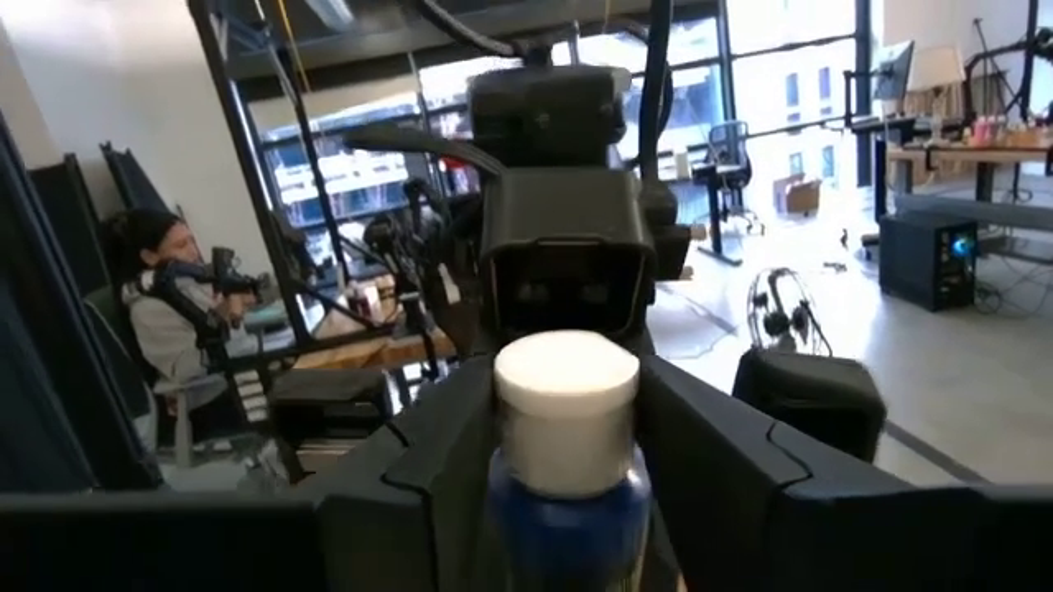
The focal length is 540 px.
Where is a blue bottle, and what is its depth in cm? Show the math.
Pixel: (571, 540)
Opposite edges: (496, 520), (647, 520)
Size in pixels = 647 − 496 = 151 px
Physical size ≈ 2.9 cm
Distance from the camera = focal length × physical size / size in pixels = 540 × 2.9 / 151 = 10.4 cm
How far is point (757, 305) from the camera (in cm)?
243.7
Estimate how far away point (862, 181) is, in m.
4.657
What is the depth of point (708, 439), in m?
0.073
